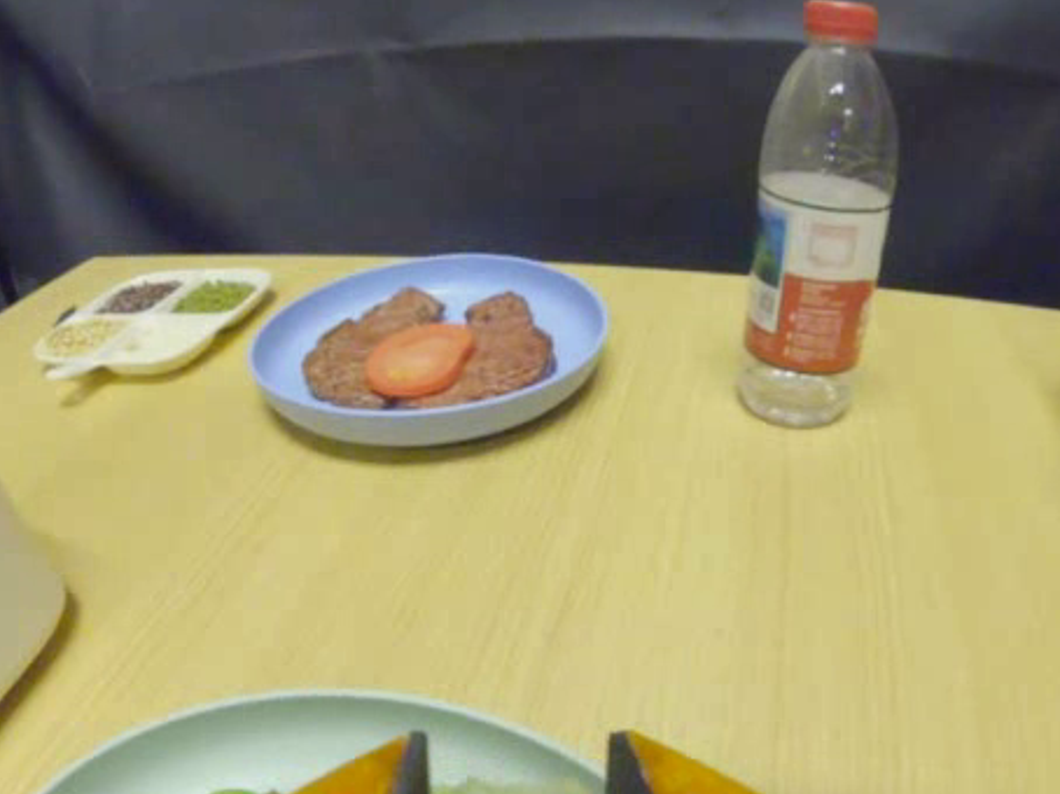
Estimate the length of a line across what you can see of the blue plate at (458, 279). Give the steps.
Actual span: about 21.7 cm
Edges: (255, 376), (609, 326)
Span in the image = sqrt((609 - 255)^2 + (376 - 326)^2) = 358 px
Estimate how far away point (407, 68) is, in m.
0.642
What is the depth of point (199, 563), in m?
0.309
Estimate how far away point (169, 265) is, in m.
0.689
